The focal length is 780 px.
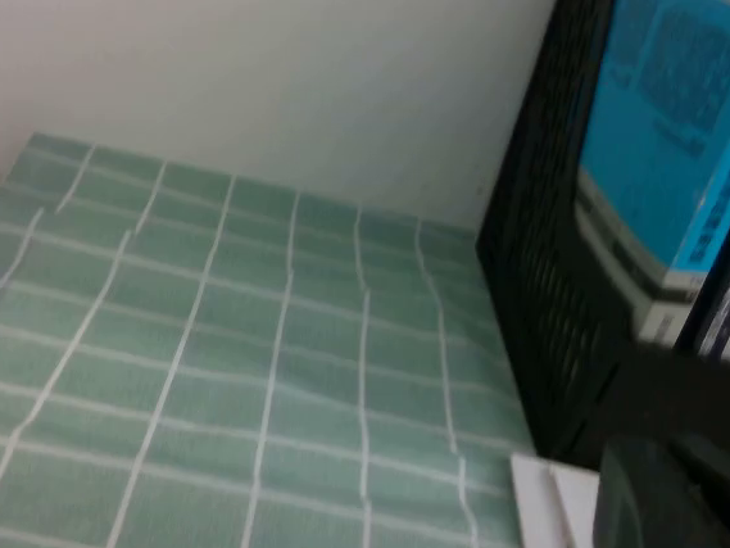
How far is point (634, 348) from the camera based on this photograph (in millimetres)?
366

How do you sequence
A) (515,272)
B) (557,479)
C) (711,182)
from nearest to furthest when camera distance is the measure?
(711,182)
(557,479)
(515,272)

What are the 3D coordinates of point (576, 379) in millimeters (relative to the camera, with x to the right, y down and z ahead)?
(110, 55, 406)

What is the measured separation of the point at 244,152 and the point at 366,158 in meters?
0.10

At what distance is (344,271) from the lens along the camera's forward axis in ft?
1.84

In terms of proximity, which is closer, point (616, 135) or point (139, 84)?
point (616, 135)

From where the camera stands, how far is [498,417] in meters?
0.45

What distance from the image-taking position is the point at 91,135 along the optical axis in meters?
0.61

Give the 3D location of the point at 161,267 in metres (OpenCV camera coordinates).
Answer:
(-0.126, -0.004, 0.482)

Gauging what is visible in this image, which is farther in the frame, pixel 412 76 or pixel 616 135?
pixel 412 76

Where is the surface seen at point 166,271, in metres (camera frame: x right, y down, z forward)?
(-0.122, -0.002, 0.480)

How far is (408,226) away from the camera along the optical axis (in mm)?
654

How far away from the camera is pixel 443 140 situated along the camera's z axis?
627 mm

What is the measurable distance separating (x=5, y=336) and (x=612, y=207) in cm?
31.3

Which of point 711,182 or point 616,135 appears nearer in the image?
point 711,182

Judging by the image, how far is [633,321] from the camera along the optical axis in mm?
370

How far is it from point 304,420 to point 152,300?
0.12 meters

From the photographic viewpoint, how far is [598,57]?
45.6cm

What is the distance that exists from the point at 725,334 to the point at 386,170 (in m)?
0.33

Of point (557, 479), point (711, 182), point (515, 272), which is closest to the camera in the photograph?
point (711, 182)

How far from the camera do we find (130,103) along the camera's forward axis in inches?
23.50

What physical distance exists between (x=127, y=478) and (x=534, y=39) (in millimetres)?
429

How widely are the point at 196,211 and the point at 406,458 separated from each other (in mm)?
271
